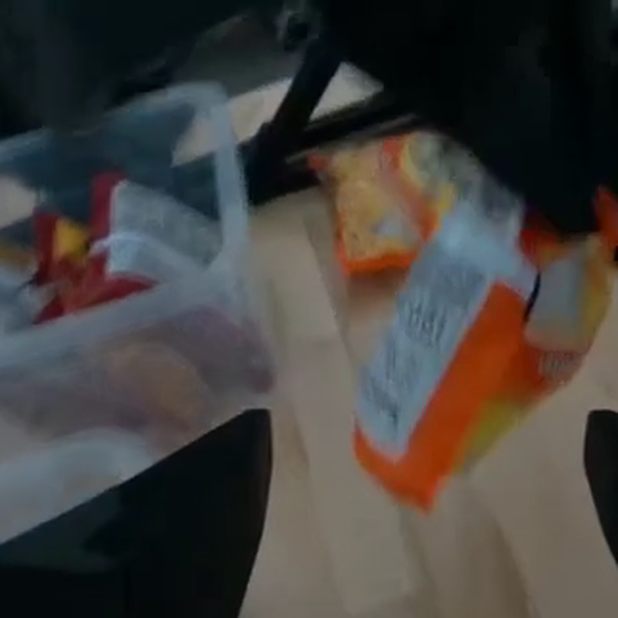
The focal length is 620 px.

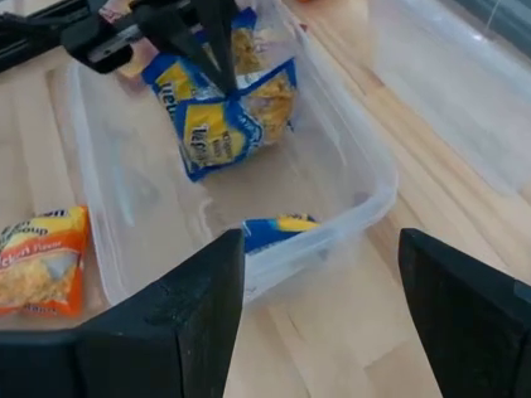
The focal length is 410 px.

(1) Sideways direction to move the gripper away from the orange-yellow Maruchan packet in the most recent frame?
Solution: Right.
